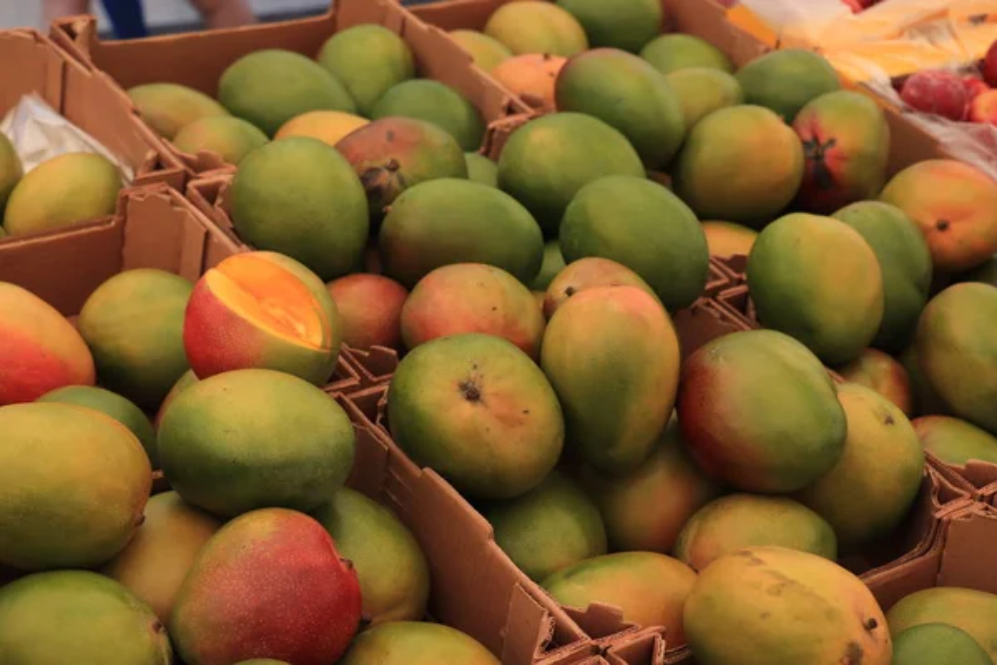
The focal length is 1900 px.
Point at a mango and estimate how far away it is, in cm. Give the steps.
Location: (255, 443)
Edge pixels: (160, 443), (353, 443)
Apparent size = 353 - 160 = 193 px
Physical size ≈ 10.9 cm
Depth = focal length · physical size / apparent size = 1900 · 10.9 / 193 = 107.3 cm
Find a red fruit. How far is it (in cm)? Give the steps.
Location: (936, 93)
Edge pixels: (904, 85), (967, 102)
Apparent size = √((967 - 904)² + (102 - 85)²) = 65 px
Physical size ≈ 6.1 cm
Depth = focal length · physical size / apparent size = 1900 · 6.1 / 65 = 178.3 cm
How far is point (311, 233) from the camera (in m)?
1.311
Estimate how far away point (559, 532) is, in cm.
115.8
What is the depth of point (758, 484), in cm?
117.8
